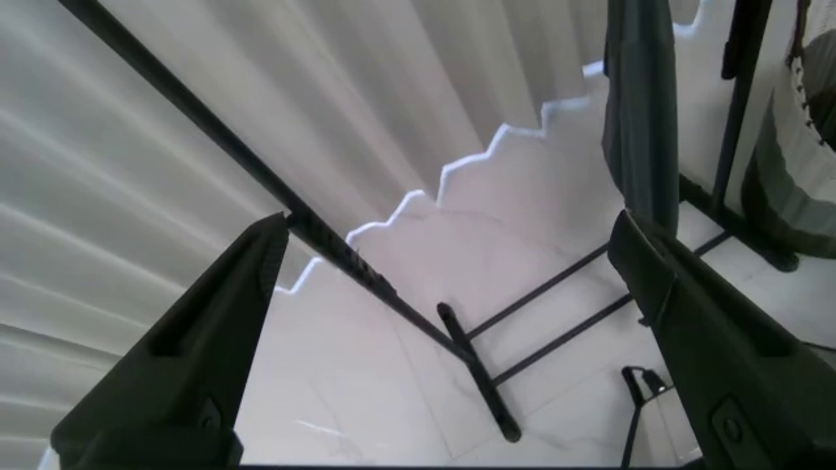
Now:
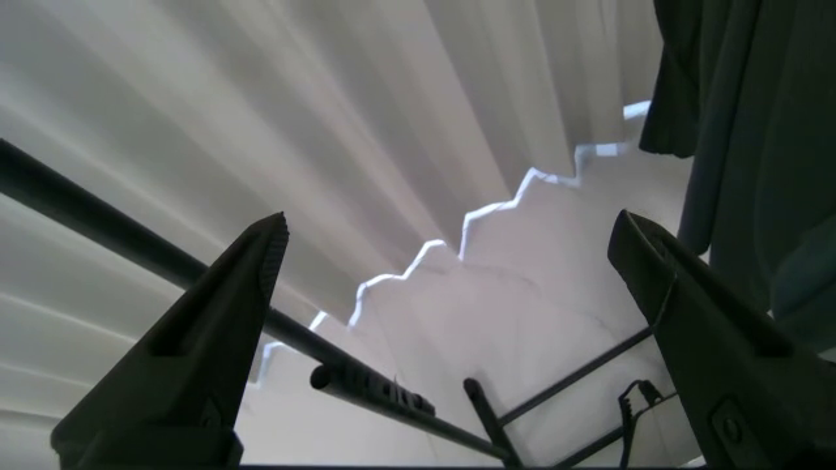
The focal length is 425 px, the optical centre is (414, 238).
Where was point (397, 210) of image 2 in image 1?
[380, 160]
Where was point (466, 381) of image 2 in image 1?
[439, 305]
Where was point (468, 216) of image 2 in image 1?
[445, 168]
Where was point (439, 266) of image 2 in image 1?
[419, 213]
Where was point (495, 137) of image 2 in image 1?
[465, 91]
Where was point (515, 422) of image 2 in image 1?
[481, 335]
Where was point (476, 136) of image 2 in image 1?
[447, 89]
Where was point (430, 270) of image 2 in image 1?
[410, 217]
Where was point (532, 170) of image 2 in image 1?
[503, 125]
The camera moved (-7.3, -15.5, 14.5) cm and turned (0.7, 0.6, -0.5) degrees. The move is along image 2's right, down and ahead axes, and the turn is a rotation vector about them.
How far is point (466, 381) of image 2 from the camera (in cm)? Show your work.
In image 1: (439, 305)
Lens distortion: small
With the camera's turn undone = (439, 305) rotated by (-0.7, -0.6, 0.5) degrees = (434, 310)
Disparity in y = 310 - 381 = -71 px
Pixels from centre = 310 - 238 = 72 px
Depth = (focal length * move down - pixels from centre * move ahead) / disparity = (425 * (-15.5) - 72 * 14.5) / (-71) = (-6587.5 - 1044) / (-71) = -7631.5 / (-71) = 107.5 cm
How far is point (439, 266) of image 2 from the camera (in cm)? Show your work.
In image 1: (419, 213)
Lens distortion: small
With the camera's turn undone = (419, 213) rotated by (-0.7, -0.6, 0.5) degrees = (415, 218)
Disparity in y = 218 - 266 = -48 px
Pixels from centre = 218 - 238 = -20 px
Depth = (focal length * move down - pixels from centre * move ahead) / disparity = (425 * (-15.5) - (-20) * 14.5) / (-48) = (-6587.5 - (-290)) / (-48) = -6297.5 / (-48) = 131.2 cm
